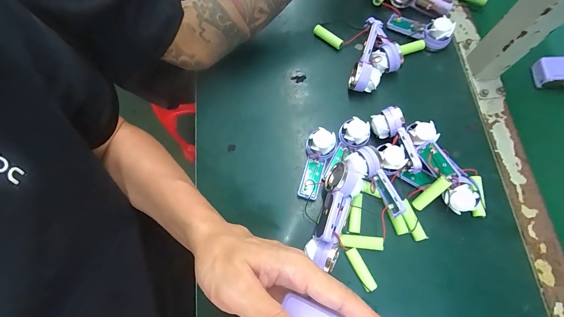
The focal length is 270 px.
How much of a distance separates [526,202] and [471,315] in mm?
158

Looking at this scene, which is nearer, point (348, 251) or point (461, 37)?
point (348, 251)

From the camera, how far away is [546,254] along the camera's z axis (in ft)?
1.065

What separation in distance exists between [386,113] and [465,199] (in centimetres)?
13.6

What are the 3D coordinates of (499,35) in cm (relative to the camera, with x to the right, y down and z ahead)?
(27.0, -15.3, 33.8)

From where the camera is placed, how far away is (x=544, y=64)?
1.247 feet

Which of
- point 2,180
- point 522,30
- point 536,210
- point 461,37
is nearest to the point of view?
point 2,180

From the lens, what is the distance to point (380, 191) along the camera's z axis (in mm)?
336

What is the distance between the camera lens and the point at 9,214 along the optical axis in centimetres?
20.4

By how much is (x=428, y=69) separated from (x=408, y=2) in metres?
0.123

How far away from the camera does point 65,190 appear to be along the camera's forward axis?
246 millimetres

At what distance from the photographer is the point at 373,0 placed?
442mm

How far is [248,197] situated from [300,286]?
18.2 centimetres

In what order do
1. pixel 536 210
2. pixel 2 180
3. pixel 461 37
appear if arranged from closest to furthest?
pixel 2 180 < pixel 536 210 < pixel 461 37

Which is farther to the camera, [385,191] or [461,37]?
[461,37]

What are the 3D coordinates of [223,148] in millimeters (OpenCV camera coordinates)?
(-83, -14, 386)

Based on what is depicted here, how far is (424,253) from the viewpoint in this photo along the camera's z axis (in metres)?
0.332

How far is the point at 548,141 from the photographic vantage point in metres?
0.498

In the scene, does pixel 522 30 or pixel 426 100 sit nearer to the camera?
pixel 522 30

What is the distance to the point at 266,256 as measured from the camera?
20.7 centimetres

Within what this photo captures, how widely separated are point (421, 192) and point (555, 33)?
0.861 feet

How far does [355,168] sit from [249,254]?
0.585ft

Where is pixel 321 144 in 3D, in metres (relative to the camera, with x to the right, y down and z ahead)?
(0.050, -0.018, 0.348)
